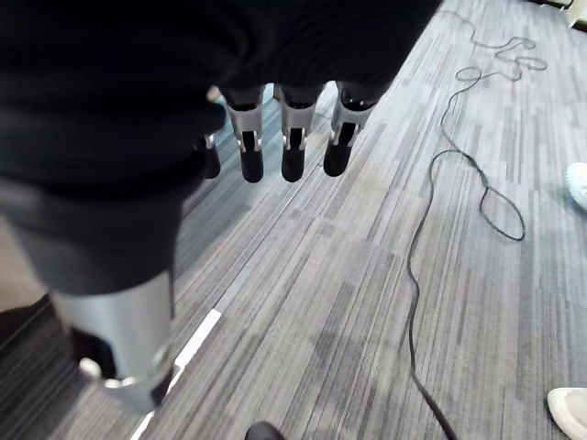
Question: nearer the camera? point column 223, row 248 or point column 481, row 224
Answer: point column 223, row 248

Question: Who is nearer to the camera, point column 123, row 316 or point column 375, row 152?
Answer: point column 123, row 316

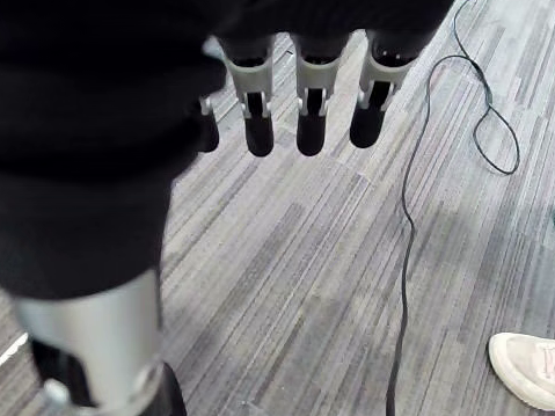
Question: nearer the camera? point column 179, row 357 or point column 470, row 224
Answer: point column 179, row 357

Question: Who is nearer to the camera, point column 34, row 343 or point column 293, row 365?
Answer: point column 34, row 343

